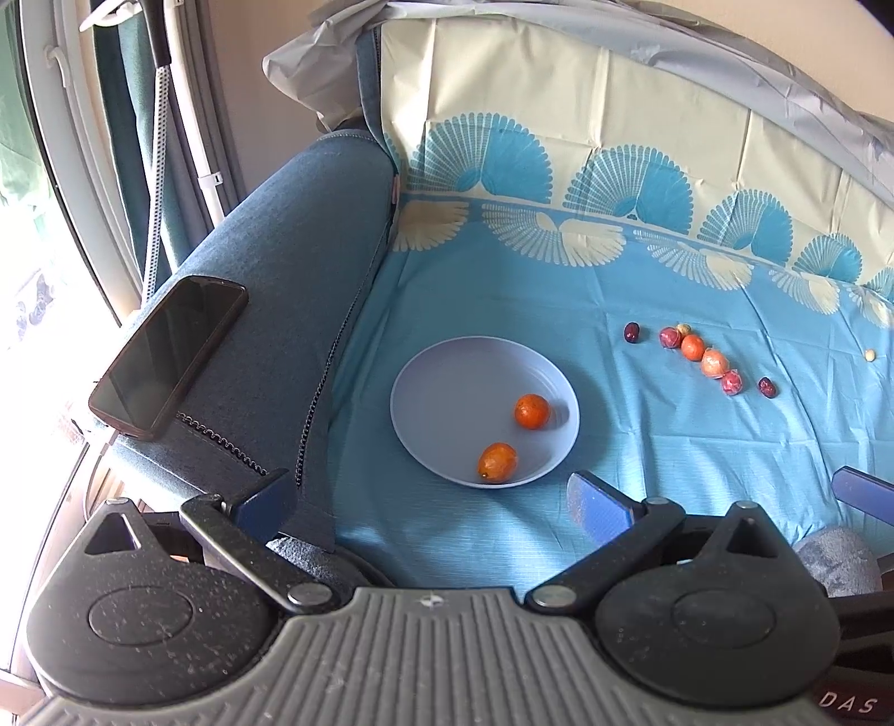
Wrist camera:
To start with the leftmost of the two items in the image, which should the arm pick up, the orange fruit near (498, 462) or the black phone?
the black phone
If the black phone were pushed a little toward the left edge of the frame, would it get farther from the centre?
yes
